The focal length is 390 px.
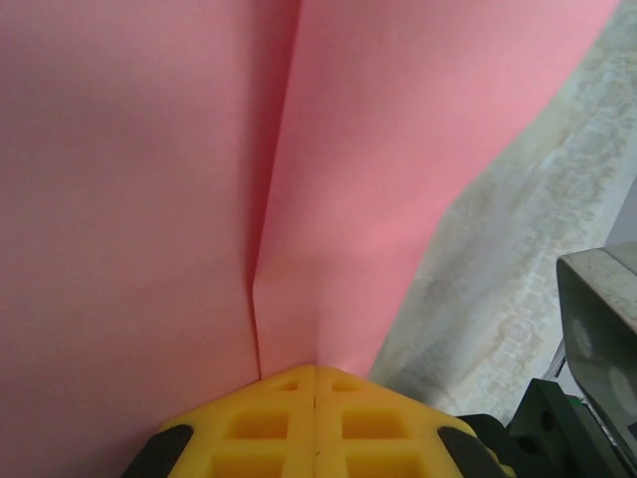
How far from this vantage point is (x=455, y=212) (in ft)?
0.387

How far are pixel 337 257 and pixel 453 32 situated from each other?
0.177 feet

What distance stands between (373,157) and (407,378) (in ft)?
0.309

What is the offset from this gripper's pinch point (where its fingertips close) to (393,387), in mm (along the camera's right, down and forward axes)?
(28, 17, 43)

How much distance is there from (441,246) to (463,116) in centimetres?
3.9

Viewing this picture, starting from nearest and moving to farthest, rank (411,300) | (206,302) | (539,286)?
1. (206,302)
2. (411,300)
3. (539,286)

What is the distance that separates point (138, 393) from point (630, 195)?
0.575 meters

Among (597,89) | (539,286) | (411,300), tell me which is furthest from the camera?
(539,286)

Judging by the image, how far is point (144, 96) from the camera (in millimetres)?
46

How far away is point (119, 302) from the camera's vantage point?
0.053 meters

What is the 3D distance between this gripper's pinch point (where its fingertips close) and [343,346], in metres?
0.013

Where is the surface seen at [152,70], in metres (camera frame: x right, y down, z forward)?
(-0.019, -0.020, 0.045)

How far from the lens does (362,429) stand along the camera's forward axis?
0.235 ft

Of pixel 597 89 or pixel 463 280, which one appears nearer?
pixel 463 280

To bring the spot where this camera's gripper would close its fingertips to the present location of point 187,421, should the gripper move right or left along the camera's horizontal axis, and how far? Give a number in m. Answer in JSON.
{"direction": "left", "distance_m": 0.022}

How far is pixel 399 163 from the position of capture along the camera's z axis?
0.289 feet

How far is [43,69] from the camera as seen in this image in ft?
0.126

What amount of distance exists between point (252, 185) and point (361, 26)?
1.28 inches

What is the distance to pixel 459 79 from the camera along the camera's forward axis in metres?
0.091

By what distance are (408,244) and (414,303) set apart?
2.6cm

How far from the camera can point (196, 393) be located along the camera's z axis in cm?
7.0

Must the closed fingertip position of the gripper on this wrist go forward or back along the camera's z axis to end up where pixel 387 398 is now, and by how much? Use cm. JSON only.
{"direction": "back", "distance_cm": 2.1}

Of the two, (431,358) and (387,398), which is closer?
(387,398)

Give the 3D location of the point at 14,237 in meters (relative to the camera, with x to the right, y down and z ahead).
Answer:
(-0.032, -0.001, 0.042)

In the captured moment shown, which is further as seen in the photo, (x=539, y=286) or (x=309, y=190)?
(x=539, y=286)

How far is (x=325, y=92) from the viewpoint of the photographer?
6.6 cm

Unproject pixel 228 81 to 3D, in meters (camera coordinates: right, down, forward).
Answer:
(-0.011, -0.022, 0.052)
